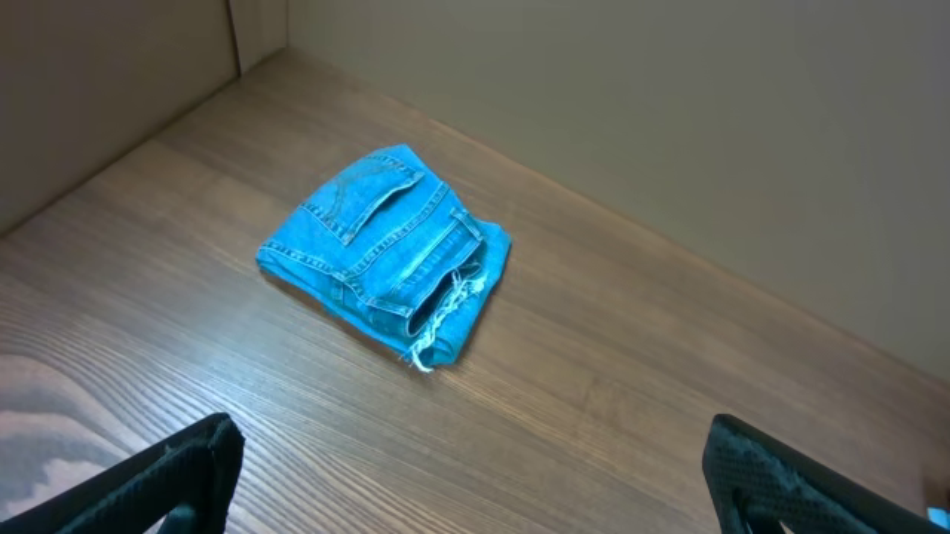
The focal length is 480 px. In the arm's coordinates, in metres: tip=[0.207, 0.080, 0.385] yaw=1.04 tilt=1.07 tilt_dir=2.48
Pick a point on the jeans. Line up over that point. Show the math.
Jeans: pixel (388, 252)
Spot straight below the gripper: below the image
Gap right in the image ≈ -0.014 m
Gap up in the image ≈ 0.283 m
Image right, in the arm's axes = (cos(yaw), sin(yaw)) = (cos(1.04), sin(1.04)) = (0.506, 0.862)
Image up, in the arm's axes = (-sin(yaw), cos(yaw)) = (-0.862, 0.506)
Move = gap right × image right + gap up × image up = -0.014 × (0.506, 0.862) + 0.283 × (-0.862, 0.506) = (-0.251, 0.131) m
New position = tip + move = (0.207, 0.080) + (-0.251, 0.131) = (-0.044, 0.211) m
Distance to move = √((-0.251)² + 0.131²) = 0.283 m
Lined up before the move (within 0.02 m)? 0.283 ≥ 0.02, so no
